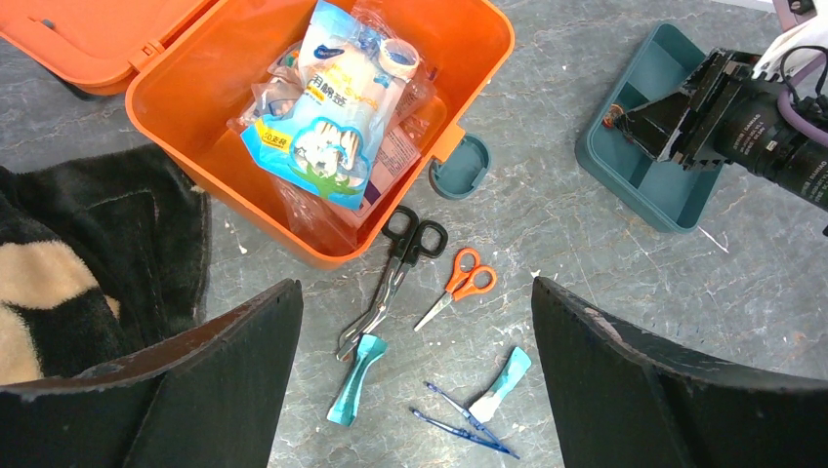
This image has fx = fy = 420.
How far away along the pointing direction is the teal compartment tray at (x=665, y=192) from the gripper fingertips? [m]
approx. 0.254 m
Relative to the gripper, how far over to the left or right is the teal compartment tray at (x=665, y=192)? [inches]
right 11.0 in
